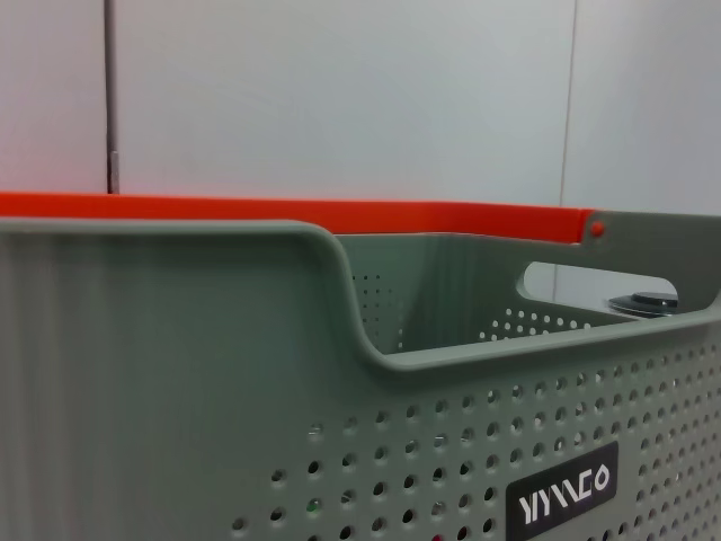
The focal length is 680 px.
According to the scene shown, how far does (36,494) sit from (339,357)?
0.075m

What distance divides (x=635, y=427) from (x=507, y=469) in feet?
0.226

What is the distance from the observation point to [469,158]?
1.825 feet

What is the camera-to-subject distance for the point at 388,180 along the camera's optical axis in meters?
0.511

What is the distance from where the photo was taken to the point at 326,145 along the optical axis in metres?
0.476

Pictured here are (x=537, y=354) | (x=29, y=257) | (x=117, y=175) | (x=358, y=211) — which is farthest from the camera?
(x=358, y=211)

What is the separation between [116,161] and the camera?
39.8cm

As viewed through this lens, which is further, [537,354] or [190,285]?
[537,354]

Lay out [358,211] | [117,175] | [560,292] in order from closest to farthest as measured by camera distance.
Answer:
1. [117,175]
2. [358,211]
3. [560,292]

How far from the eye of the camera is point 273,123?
451mm

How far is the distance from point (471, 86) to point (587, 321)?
21.8 cm

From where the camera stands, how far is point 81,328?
0.479 ft

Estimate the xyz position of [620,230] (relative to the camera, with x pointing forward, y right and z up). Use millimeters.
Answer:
(418, 161, 27)

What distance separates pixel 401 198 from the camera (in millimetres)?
521

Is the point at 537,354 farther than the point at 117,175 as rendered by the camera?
No

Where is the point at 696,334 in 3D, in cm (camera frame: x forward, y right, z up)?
(27.4, 13.6, -2.3)

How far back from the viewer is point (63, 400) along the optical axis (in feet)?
0.488

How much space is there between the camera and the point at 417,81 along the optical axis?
1.690ft

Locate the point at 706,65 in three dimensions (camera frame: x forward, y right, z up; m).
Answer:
(0.730, 0.373, 0.221)

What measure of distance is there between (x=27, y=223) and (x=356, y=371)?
85 millimetres

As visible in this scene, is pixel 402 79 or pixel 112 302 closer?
pixel 112 302

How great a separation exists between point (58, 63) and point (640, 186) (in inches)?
21.68

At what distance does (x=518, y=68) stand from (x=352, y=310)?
18.24 inches
